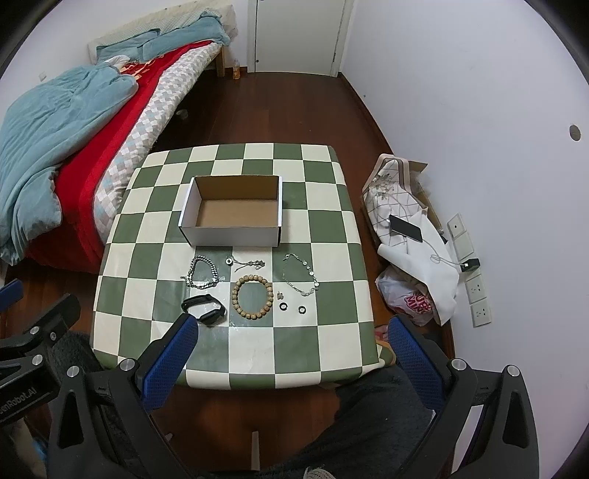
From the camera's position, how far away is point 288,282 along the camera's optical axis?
0.399 meters

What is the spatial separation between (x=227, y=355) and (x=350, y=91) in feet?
7.077

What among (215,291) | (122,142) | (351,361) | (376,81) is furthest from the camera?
(376,81)

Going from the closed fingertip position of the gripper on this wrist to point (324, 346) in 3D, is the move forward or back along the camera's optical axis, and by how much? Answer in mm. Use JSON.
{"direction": "forward", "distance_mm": 224}

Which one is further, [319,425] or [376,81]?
[376,81]

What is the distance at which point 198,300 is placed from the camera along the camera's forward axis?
35.8 cm

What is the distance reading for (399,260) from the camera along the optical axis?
0.692 m

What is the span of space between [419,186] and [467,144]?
1.057 feet

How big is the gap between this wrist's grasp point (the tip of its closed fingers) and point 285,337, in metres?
0.250

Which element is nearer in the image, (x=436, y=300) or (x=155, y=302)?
(x=155, y=302)

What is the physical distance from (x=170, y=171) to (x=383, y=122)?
4.354ft

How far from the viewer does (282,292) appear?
0.390m

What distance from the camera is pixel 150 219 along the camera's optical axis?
42.7 cm

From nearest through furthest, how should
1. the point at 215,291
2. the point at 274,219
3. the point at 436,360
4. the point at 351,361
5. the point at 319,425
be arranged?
the point at 436,360 < the point at 351,361 < the point at 215,291 < the point at 274,219 < the point at 319,425

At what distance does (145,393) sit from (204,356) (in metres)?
0.315

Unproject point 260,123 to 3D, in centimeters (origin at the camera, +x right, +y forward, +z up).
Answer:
(-21.4, 129.8, 82.1)

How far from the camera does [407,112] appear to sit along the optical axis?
0.948m

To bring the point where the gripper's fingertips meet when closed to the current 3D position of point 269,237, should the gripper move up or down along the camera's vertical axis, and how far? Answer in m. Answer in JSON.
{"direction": "up", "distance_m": 0.059}

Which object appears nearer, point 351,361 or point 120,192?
point 351,361

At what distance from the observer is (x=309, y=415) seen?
2.076 feet

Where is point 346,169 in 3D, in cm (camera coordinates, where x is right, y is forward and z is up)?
(29.2, 117.4, 44.5)

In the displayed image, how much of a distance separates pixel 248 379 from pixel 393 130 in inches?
55.14

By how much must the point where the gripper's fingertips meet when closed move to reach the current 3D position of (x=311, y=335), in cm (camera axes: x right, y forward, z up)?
(3.0, 23.2, -10.5)

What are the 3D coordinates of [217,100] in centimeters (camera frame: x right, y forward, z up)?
(-59.5, 143.0, 117.9)

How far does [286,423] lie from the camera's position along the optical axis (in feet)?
2.008

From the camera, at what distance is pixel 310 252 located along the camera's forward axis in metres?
0.429

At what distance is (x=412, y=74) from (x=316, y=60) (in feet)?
4.410
